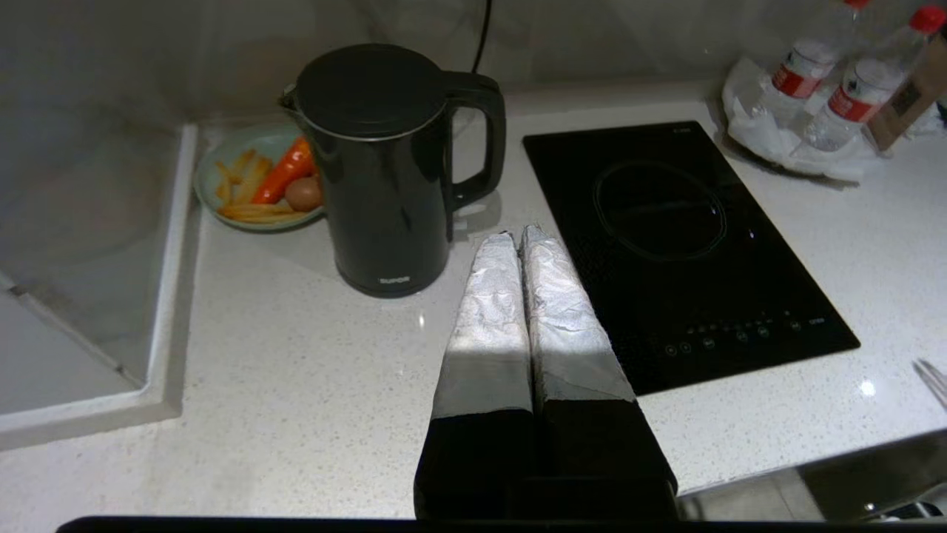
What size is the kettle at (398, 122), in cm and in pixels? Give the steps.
Real span ≈ 24.3 cm
Edge pixels: (371, 44), (446, 259)
Apparent span = √((446 − 371)² + (259 − 44)²) = 228 px
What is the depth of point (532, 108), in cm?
77.5
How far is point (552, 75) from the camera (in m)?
0.75
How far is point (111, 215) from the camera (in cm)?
44.0
